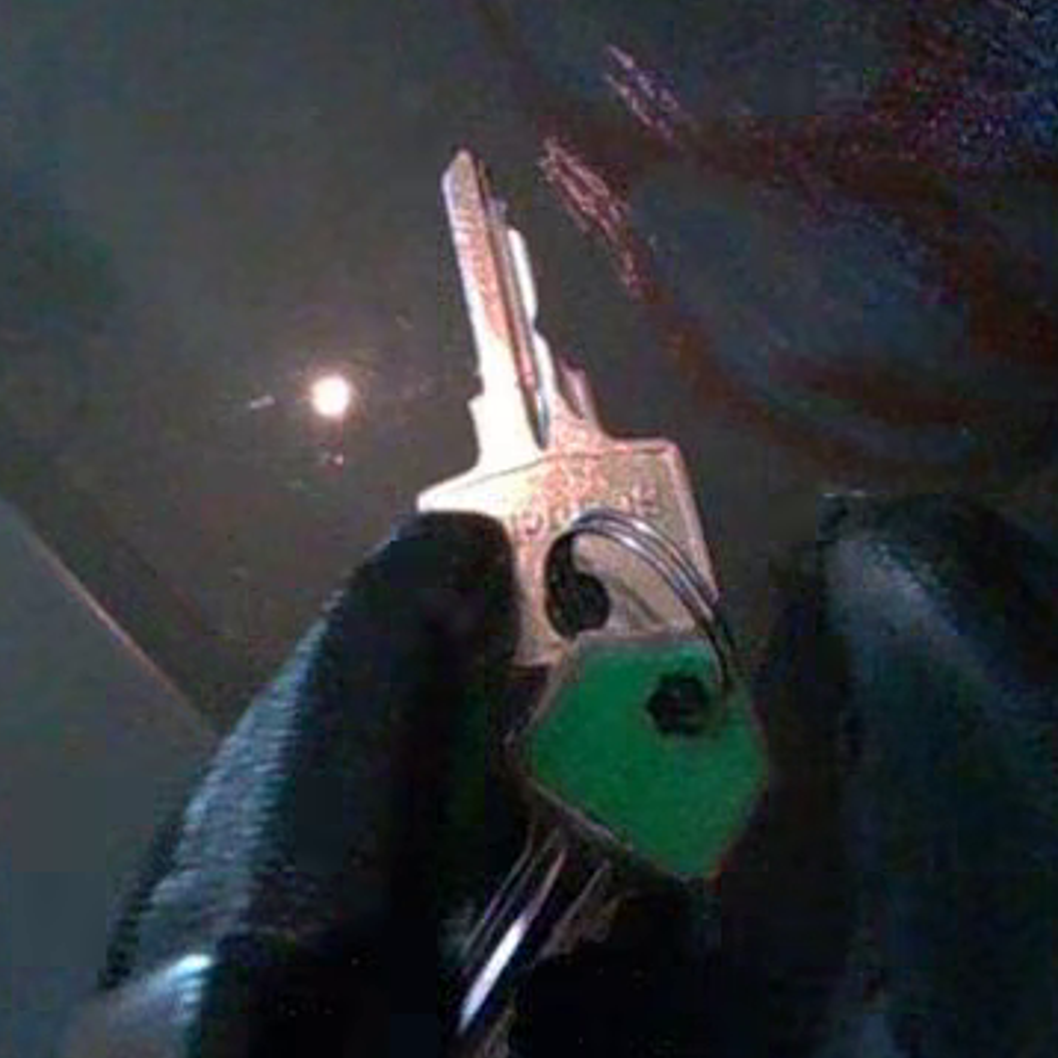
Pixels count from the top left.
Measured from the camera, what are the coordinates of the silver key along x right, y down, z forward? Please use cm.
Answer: [-0.3, 0.3, 11.0]
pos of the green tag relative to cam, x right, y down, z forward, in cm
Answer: [0.4, 2.5, 9.8]
